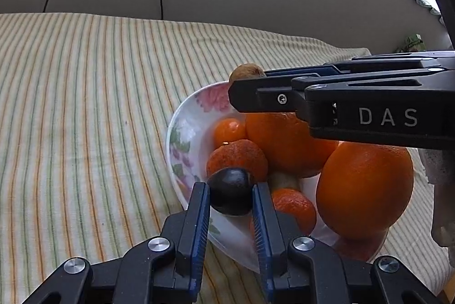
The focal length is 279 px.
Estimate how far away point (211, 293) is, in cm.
13.4
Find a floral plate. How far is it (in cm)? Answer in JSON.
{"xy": [187, 135], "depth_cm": 18.5}
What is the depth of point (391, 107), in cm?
7.2
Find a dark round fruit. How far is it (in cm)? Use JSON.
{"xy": [231, 191], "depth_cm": 12.3}
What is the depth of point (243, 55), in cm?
34.6
